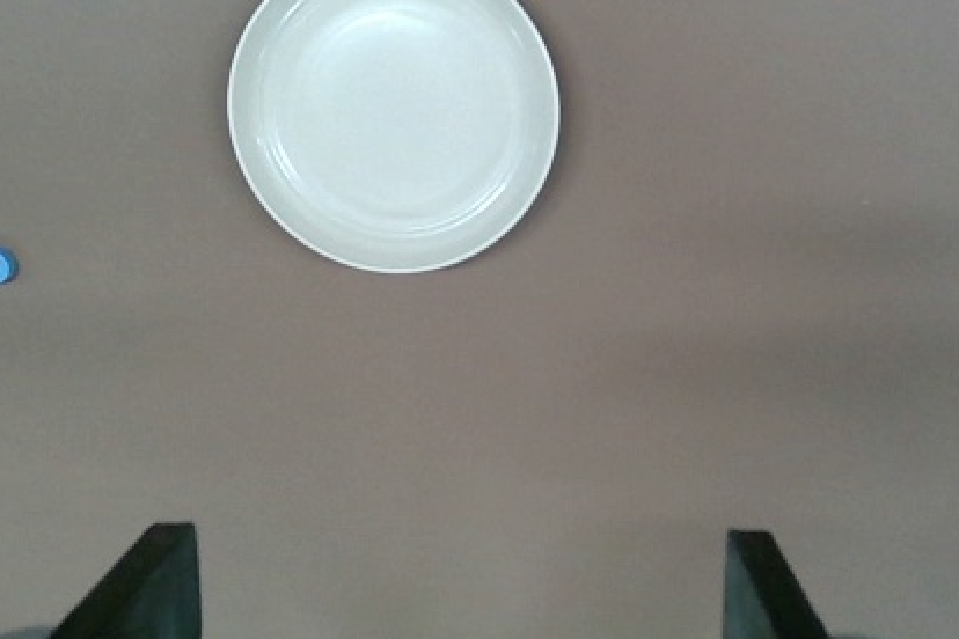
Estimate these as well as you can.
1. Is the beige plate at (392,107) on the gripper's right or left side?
Left.
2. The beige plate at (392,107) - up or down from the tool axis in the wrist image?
Up.
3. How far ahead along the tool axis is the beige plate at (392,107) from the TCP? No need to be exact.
41 cm.
